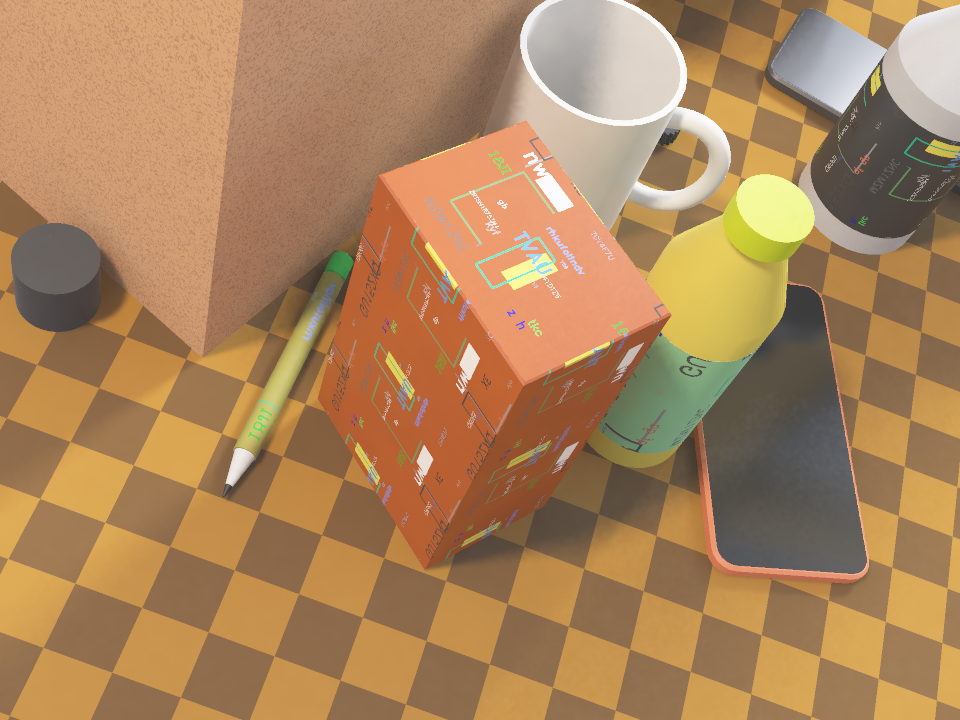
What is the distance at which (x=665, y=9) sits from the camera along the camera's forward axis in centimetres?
76.3

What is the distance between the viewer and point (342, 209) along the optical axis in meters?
0.599

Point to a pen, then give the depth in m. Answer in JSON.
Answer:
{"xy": [288, 367], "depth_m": 0.580}

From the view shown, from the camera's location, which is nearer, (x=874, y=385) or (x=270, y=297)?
(x=270, y=297)

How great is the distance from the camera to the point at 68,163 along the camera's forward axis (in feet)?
1.805

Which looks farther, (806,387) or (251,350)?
(806,387)

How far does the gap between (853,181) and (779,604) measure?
0.721 feet

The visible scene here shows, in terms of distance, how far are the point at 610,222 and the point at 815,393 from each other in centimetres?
12.8

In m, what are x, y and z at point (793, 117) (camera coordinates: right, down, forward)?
(0.173, -0.134, 0.743)

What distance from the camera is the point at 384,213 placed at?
460mm

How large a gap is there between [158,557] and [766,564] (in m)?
0.259

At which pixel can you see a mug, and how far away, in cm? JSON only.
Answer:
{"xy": [606, 82], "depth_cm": 65.3}

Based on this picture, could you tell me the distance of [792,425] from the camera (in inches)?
24.76

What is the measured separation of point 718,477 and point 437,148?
8.09 inches

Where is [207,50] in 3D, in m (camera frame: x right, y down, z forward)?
(-0.088, -0.099, 0.432)

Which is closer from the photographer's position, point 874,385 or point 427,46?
point 427,46

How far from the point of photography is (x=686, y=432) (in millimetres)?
587

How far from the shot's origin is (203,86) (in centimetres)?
44.7

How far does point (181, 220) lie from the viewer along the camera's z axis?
0.517m
